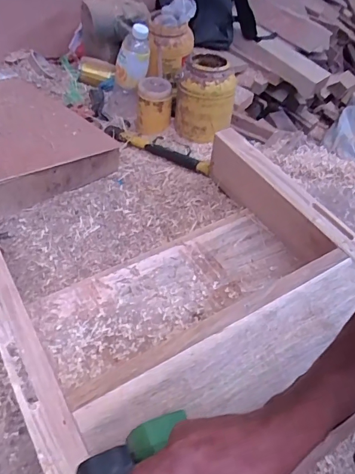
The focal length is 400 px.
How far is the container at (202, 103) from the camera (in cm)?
112.1
